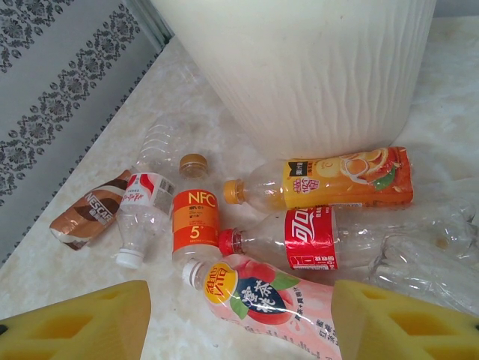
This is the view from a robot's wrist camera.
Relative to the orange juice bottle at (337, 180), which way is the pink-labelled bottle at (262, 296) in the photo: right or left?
left
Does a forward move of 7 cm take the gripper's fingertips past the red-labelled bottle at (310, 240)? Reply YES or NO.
NO
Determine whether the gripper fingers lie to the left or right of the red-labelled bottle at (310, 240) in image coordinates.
left
